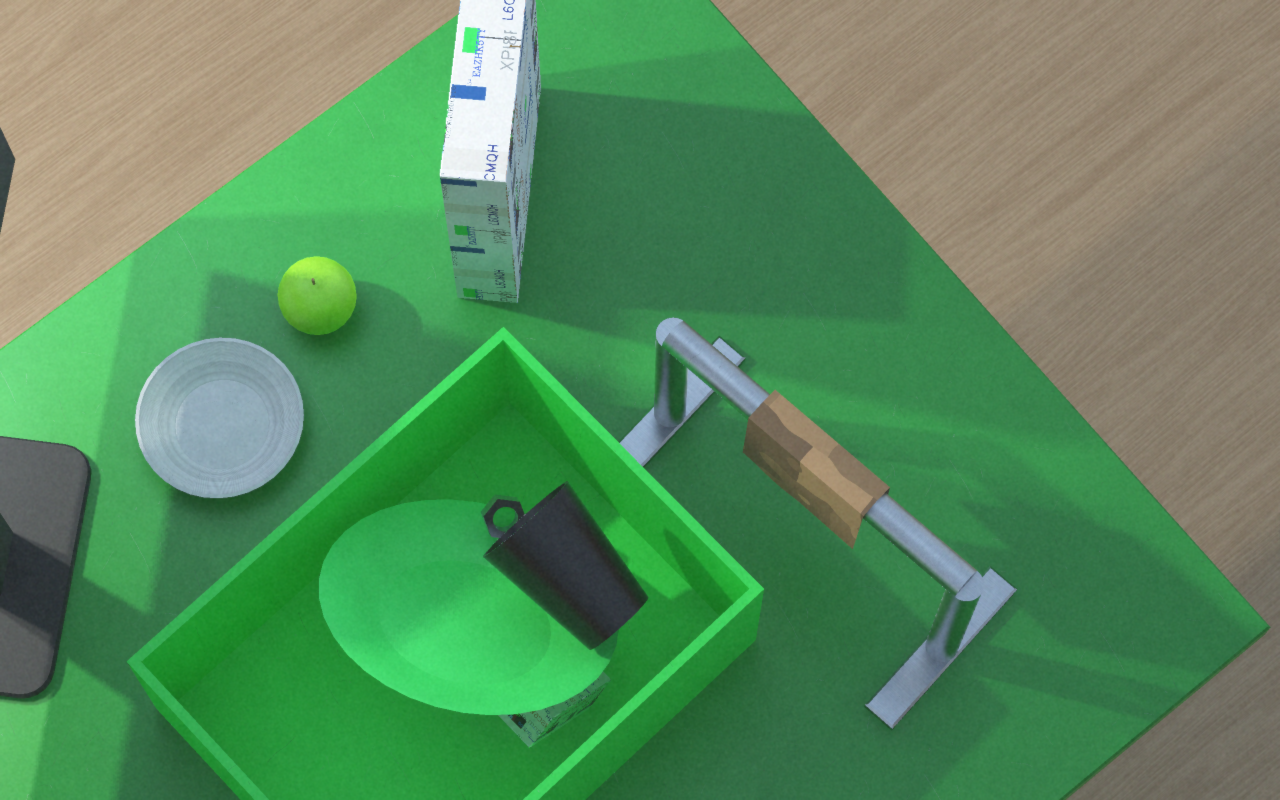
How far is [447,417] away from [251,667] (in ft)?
0.880

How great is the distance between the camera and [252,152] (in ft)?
12.655

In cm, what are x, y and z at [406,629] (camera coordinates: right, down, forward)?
(-18.5, 18.2, 259.2)

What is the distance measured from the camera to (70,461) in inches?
108.63

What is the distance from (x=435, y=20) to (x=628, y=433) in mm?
1262

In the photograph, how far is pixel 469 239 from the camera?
2676 millimetres

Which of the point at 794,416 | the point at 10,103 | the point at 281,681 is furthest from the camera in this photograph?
the point at 10,103

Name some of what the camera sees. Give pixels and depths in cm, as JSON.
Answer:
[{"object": "plate", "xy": [219, 417], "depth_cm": 277.8}]

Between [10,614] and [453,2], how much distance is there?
4.588ft

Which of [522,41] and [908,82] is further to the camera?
[908,82]

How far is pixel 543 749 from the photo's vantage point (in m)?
2.693

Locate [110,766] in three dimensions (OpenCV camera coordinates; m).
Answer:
(-0.436, 0.301, 2.690)

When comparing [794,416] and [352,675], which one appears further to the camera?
[352,675]

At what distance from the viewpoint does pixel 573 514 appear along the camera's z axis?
255.3 cm

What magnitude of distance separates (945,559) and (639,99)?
0.580 metres

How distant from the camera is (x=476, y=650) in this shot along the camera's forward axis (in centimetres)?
259.1

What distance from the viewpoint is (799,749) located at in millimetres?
2697

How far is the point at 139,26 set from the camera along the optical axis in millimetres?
3906
